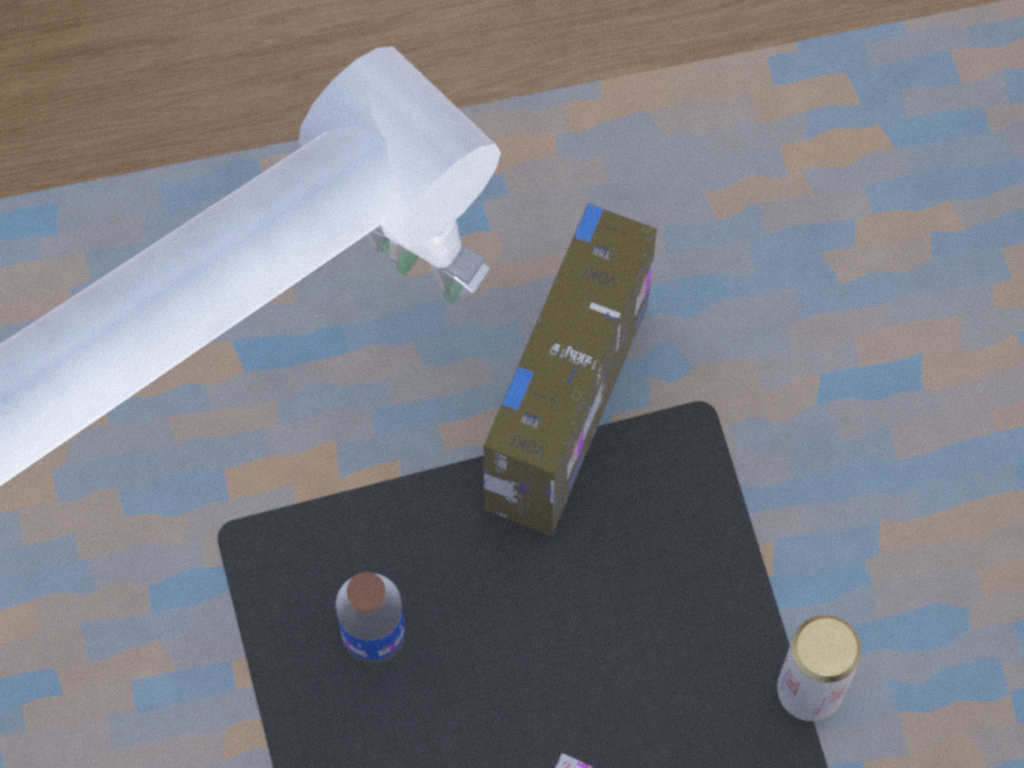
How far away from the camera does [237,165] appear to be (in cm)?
245.7

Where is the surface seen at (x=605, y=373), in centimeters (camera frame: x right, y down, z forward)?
(7.4, -0.8, 228.0)

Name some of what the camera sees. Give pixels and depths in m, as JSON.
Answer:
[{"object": "can", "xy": [819, 667], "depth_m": 2.167}]

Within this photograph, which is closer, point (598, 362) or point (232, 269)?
point (232, 269)

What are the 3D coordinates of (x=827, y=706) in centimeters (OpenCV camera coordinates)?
(24.6, 25.2, 224.5)

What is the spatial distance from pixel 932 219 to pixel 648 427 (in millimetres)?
308

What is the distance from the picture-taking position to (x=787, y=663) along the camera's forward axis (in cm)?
221.0

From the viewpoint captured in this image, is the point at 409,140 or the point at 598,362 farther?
the point at 598,362

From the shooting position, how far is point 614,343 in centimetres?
226.2

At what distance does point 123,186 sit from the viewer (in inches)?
96.46

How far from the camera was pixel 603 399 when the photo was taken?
234.0 cm

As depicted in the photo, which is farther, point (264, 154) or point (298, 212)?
point (264, 154)

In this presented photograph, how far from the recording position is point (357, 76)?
1.880m

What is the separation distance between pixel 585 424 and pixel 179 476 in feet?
1.134

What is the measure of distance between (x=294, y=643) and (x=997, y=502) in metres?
0.585

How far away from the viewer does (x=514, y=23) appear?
3.348 meters

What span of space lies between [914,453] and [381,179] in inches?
26.91

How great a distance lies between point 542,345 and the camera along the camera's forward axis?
222.2 centimetres
